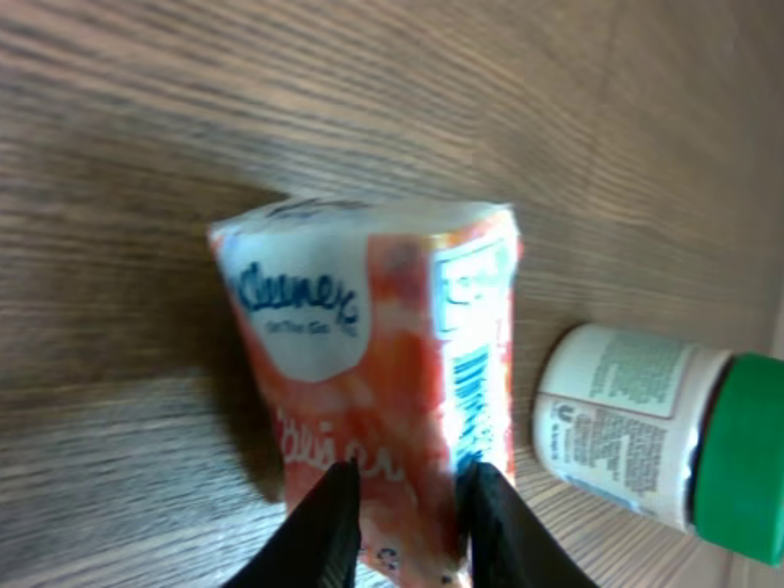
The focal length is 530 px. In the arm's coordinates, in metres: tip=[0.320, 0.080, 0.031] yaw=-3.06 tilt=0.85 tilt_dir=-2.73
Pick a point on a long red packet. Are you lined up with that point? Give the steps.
Long red packet: at (371, 283)
Where the gripper would land if lowered straight down: (413, 487)
Gap right in the picture ≈ -0.011 m
Gap up in the picture ≈ 0.039 m
Picture right, in the arm's axes = (cos(yaw), sin(yaw)) = (cos(-3.06), sin(-3.06)) = (-0.997, -0.082)
Picture up, in the arm's axes = (-sin(yaw), cos(yaw)) = (0.082, -0.997)
Move = gap right × picture right + gap up × picture up = -0.011 × (-0.997, -0.082) + 0.039 × (0.082, -0.997) = (0.014, -0.038) m
Goal = tip + move = (0.320, 0.080) + (0.014, -0.038) = (0.334, 0.042) m
Length of the move = √(0.014² + (-0.038)²) = 0.040 m
Lined up (within 0.02 m)? 0.040 ≥ 0.02, so no
